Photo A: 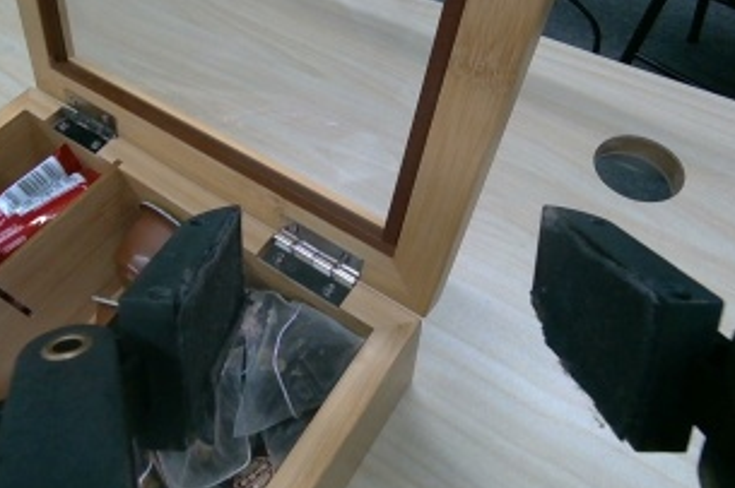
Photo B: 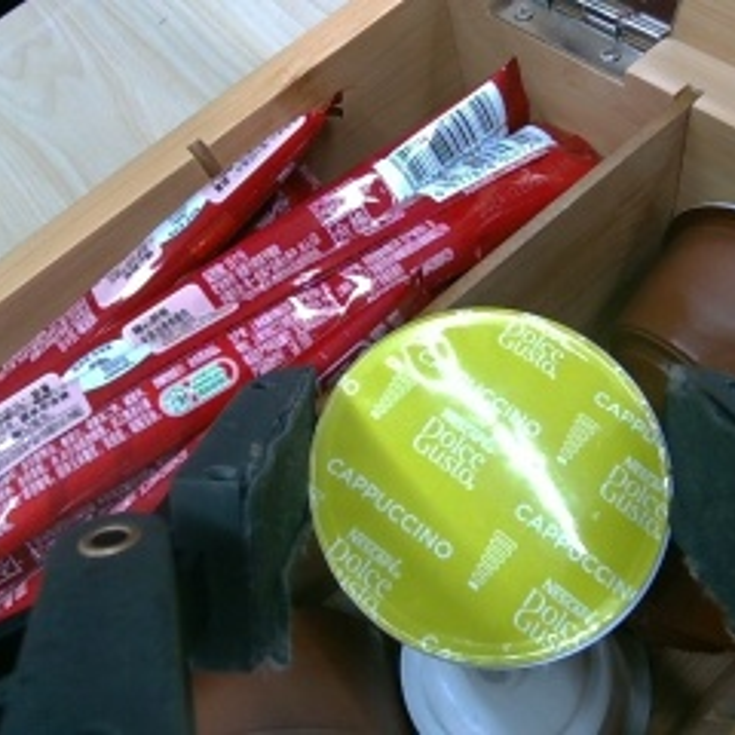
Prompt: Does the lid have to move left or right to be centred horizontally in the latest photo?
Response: Left

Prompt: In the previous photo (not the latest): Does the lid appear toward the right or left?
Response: Left

